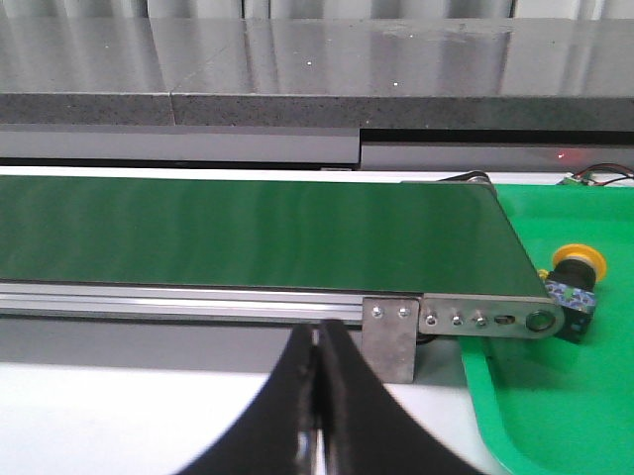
Suppose two copies of the green tray at pixel column 553, row 400 slid sideways at the same speed in opposite directions. Which way, right or left, is the one that exits the photo last going?
left

Which vertical edge of the picture, right or left, is nearest to the green tray at pixel column 553, row 400?
right

